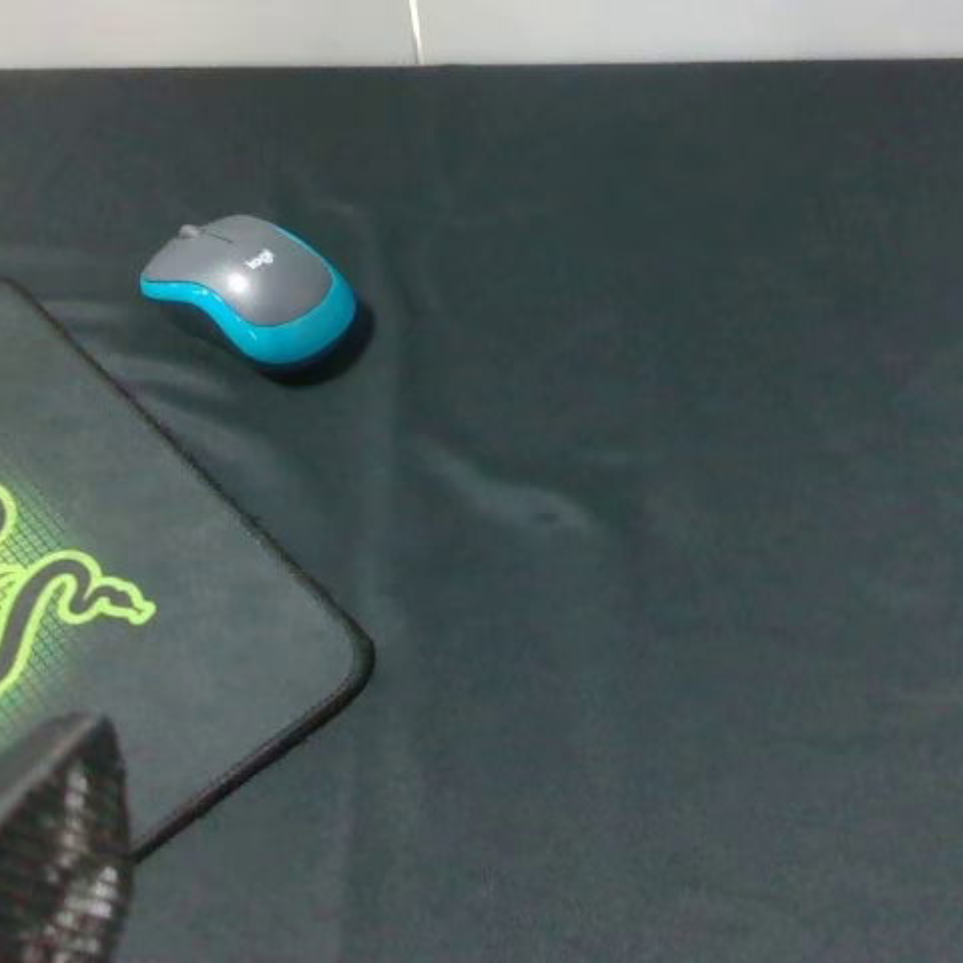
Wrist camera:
Q: How much is the width of the mouse? Roughly is fine. Tell me briefly.
A: 5 cm
Q: How far from the camera would you say the mouse is? Roughly is fine. Tell me briefly.
A: Somewhere near 46 cm.
Q: Next: overall length of the mouse. Roughly is fine. Tell me briefly.
A: Roughly 8 cm.
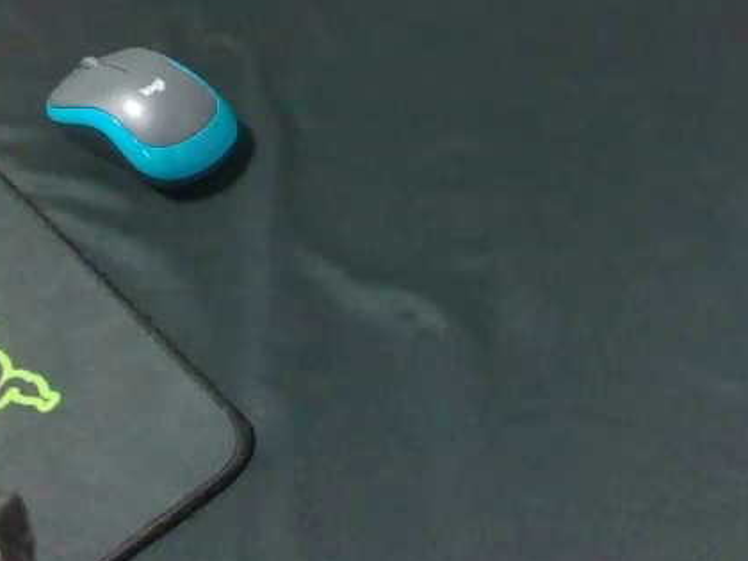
Q: How far from the camera would you say the mouse is? Roughly is fine. Tell me briefly.
A: Somewhere near 46 cm.
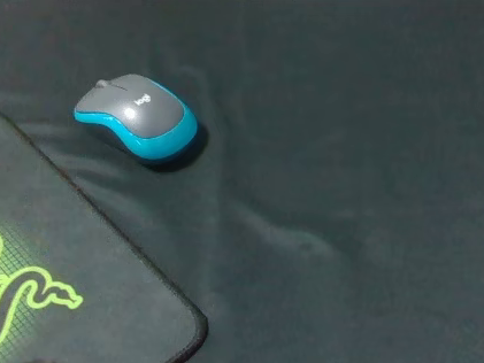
Q: How far from the camera would you say the mouse is? Roughly is fine. Tell me briefly.
A: Somewhere near 46 cm.
